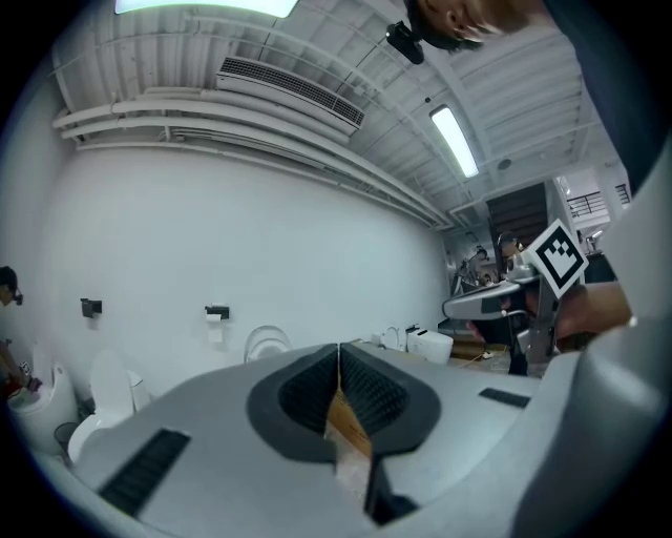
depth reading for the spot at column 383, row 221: 2.2 metres.
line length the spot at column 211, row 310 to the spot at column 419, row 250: 3.1 metres.
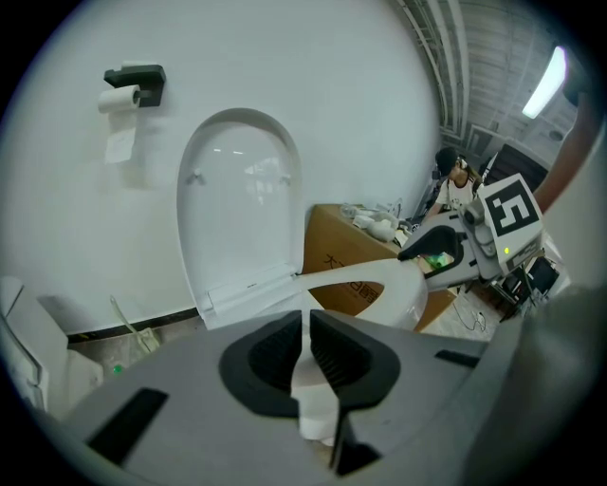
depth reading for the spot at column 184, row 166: 0.2 metres.
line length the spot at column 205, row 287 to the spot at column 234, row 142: 0.4 metres.
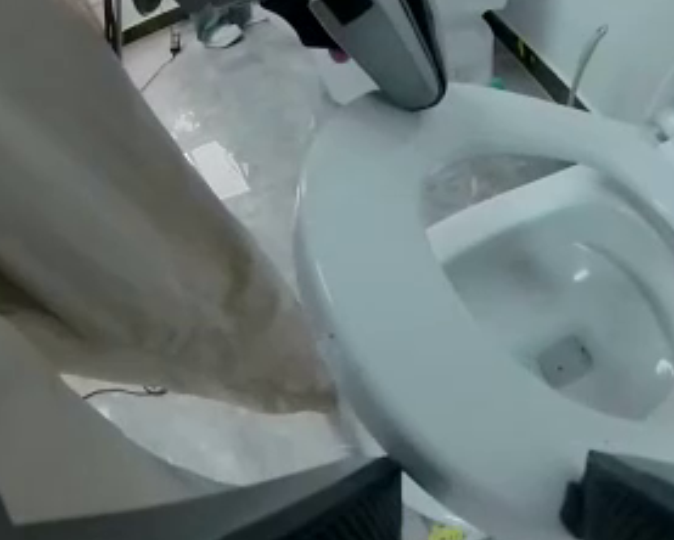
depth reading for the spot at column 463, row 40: 1.0 metres.
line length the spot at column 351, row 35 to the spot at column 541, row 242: 0.3 metres.
